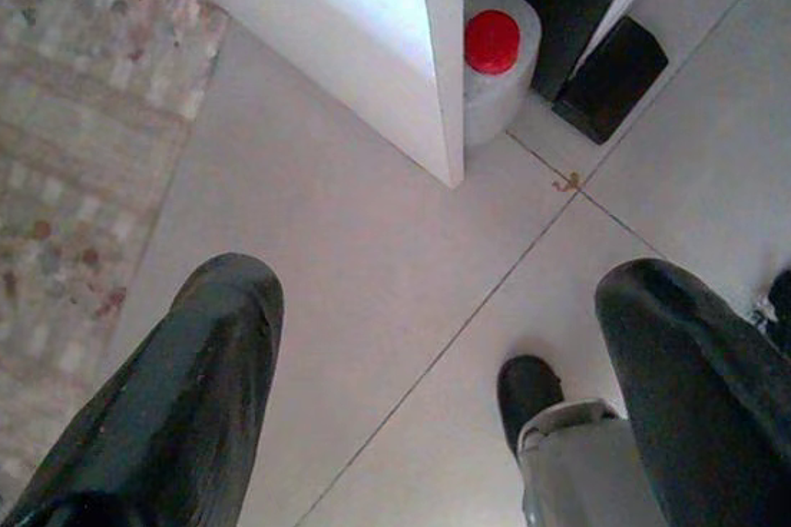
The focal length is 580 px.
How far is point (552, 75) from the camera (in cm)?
54.1
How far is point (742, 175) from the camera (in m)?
0.608
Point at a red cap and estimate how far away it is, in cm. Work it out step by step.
Location: (496, 46)
Edges: (492, 9), (492, 75)
Size in the image = 75 - 9 = 66 px
True size ~ 4.3 cm
Distance from the camera = focal length * true size / size in the image = 580 * 4.3 / 66 = 37.8 cm
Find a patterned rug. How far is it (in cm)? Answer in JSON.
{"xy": [45, 175], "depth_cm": 71.5}
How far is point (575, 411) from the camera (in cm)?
32.2
